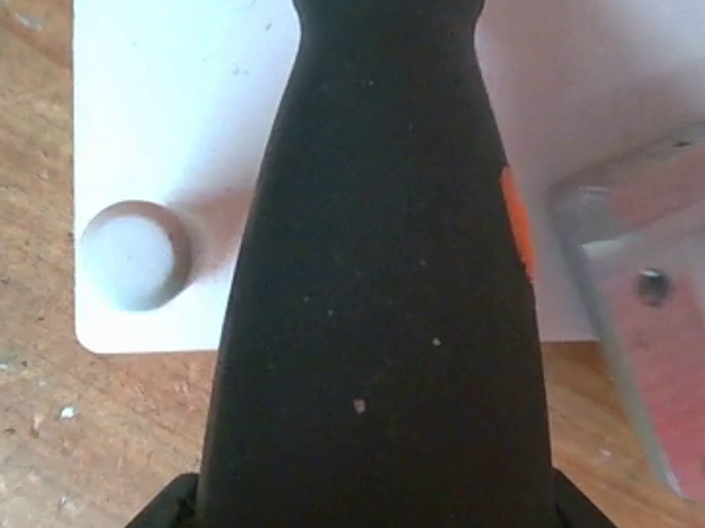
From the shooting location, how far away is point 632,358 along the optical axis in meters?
0.15

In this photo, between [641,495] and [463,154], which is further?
[641,495]

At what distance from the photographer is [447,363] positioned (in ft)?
0.21

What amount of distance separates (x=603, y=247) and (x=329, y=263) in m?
0.10

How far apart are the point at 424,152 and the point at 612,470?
0.426 ft

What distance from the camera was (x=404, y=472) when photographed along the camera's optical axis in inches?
2.41

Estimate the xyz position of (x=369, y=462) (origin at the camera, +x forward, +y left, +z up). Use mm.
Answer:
(61, -1, -16)

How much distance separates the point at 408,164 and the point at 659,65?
110 millimetres

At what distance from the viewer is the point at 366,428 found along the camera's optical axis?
2.45 inches

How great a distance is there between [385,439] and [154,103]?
0.10 m

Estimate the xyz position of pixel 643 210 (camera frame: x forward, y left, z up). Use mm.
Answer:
(139, -54, 10)

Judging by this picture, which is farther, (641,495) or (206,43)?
(641,495)

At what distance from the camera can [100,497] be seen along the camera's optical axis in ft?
0.53

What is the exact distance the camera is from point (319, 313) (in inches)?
2.62

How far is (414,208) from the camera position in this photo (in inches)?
2.80

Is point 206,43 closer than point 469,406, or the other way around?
point 469,406

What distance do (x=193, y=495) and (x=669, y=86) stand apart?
0.430 ft

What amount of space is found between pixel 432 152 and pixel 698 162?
8.7 centimetres

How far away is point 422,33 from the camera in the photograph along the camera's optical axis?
3.27 inches

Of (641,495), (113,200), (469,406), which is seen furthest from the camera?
(641,495)

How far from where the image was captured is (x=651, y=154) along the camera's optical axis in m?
0.15

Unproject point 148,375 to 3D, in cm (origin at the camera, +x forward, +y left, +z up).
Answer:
(16.2, 4.3, -2.4)

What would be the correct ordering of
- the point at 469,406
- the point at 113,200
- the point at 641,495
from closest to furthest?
the point at 469,406, the point at 113,200, the point at 641,495
